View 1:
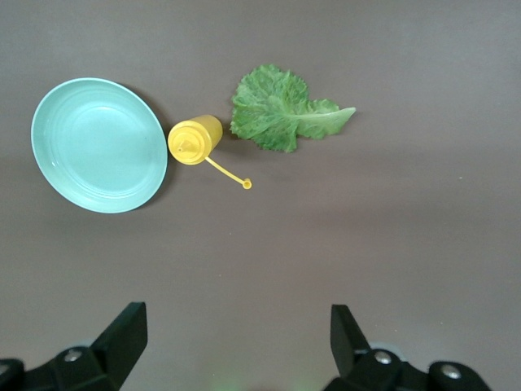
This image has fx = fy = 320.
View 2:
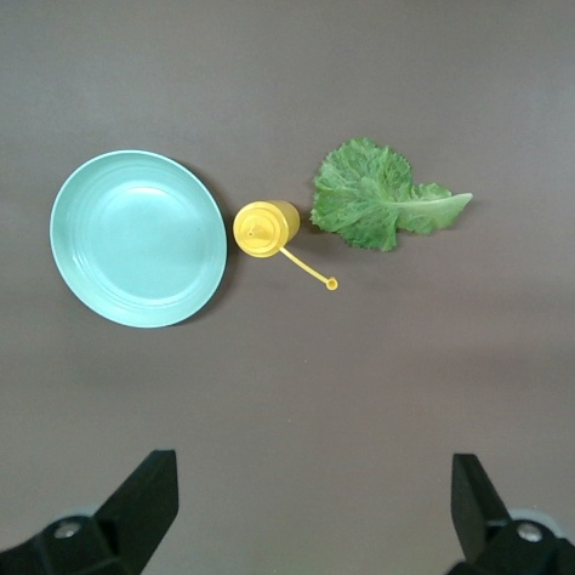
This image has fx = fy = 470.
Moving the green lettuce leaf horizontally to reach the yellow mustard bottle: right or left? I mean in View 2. left
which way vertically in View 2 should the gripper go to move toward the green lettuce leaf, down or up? up
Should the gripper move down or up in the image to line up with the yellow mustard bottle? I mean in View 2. up
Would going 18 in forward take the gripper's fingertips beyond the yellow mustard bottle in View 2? yes
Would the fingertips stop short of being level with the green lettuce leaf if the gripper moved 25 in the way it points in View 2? no
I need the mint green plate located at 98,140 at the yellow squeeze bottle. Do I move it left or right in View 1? right
